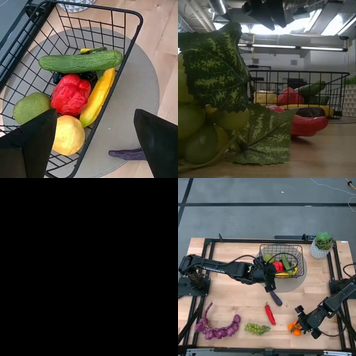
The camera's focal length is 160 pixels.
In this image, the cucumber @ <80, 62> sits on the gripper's left.
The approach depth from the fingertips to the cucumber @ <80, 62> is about 181 millimetres.
